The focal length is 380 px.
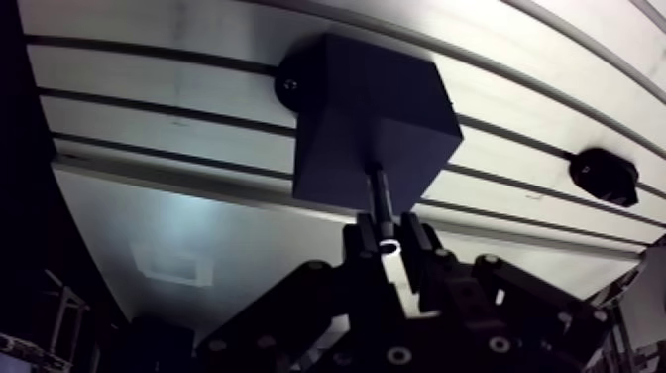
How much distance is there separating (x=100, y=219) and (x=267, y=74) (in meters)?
0.250

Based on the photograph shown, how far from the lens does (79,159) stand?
0.973 feet

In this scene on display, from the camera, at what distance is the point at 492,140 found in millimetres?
279

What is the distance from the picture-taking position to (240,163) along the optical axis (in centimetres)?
30.3

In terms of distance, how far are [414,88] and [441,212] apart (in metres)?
0.189

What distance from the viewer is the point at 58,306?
3.189 metres

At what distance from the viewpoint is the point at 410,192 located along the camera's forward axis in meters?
0.216

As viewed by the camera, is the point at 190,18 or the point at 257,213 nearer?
the point at 190,18

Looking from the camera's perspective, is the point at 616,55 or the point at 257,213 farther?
the point at 257,213

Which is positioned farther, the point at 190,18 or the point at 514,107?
the point at 514,107

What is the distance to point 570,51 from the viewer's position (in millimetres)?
207

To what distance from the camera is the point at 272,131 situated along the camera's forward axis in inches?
10.99

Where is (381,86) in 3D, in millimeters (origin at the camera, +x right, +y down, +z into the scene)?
(32, -54, 191)

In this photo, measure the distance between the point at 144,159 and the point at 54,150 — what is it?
97 millimetres

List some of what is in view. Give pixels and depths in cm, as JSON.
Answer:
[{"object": "slim grey metal bolt", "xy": [382, 197], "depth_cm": 18.4}]

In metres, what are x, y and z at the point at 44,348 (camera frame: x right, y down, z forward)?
(-2.599, 1.497, 2.675)

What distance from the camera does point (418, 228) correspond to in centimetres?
15.7

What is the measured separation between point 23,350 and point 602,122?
433.9 centimetres
